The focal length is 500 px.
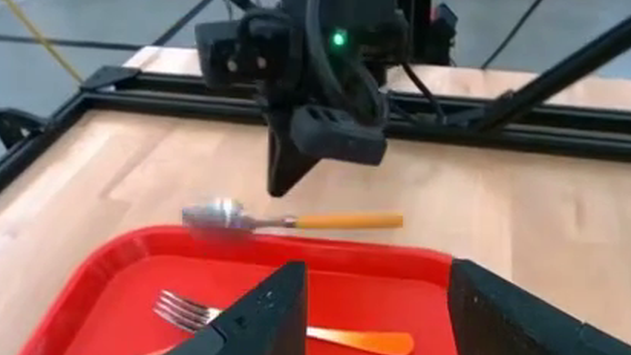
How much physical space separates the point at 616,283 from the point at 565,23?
2.651 m

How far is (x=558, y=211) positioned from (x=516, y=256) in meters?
0.076

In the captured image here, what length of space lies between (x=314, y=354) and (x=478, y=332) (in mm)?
306

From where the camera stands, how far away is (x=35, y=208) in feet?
1.753

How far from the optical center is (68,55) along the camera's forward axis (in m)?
2.899

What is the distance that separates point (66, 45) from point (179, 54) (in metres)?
2.636

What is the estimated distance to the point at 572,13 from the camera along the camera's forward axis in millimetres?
2730

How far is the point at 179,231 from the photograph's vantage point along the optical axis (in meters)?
0.457

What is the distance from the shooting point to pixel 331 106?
0.301 m

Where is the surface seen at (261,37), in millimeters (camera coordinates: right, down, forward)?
(-31, -81, 295)

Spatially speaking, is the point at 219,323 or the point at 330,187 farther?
the point at 330,187

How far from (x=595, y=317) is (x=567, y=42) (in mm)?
2476

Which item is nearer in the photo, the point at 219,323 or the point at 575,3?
the point at 219,323

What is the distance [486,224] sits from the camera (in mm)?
464

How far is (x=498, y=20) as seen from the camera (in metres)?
2.591

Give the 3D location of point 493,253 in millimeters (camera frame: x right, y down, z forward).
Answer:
(160, 68, 437)

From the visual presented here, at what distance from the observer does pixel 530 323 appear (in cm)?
7.2

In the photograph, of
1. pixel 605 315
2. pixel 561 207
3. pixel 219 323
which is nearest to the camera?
pixel 219 323

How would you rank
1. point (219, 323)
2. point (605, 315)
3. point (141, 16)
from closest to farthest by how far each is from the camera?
point (219, 323)
point (605, 315)
point (141, 16)

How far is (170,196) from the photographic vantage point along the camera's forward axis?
53.2 cm

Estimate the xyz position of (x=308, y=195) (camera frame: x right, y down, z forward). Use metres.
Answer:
(-0.007, 0.019, 0.518)

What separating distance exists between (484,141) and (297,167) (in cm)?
27.7

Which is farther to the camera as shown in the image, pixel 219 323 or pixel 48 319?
pixel 48 319
